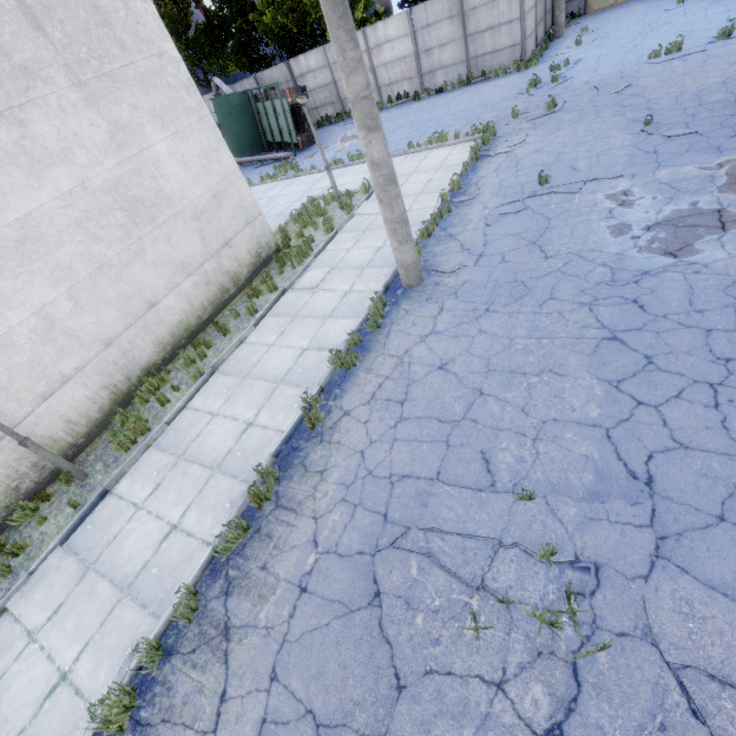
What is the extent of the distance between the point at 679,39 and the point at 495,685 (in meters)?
21.6

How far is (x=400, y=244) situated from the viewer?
7711 millimetres

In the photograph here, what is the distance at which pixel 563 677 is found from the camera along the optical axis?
10.7 feet

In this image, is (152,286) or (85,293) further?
(152,286)

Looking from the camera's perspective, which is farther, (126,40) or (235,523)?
(126,40)

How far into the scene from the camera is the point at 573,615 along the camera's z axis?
346 cm

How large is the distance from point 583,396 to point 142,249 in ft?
30.8

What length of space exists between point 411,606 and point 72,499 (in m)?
6.77

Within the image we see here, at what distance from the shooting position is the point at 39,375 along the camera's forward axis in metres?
7.34

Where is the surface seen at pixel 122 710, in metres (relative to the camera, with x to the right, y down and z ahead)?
(-2.73, 3.81, 4.18)

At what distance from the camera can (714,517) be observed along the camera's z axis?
3766 mm

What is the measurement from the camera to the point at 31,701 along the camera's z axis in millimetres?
4703

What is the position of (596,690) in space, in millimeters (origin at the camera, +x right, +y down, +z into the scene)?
(1946, 2750, 3178)

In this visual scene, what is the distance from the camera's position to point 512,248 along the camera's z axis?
8223 mm

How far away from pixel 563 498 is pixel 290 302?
24.9 feet

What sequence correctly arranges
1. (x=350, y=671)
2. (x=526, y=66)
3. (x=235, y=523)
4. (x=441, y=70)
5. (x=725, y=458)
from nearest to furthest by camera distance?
(x=350, y=671), (x=725, y=458), (x=235, y=523), (x=526, y=66), (x=441, y=70)

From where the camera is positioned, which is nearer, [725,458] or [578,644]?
[578,644]

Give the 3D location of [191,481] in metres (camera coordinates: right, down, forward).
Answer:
(-3.01, 1.94, 6.45)

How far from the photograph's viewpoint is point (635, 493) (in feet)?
13.6

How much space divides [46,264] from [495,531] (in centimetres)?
902

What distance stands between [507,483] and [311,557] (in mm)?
2661

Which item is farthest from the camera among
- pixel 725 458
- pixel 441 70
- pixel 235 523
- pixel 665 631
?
pixel 441 70

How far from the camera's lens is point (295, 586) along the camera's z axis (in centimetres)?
463
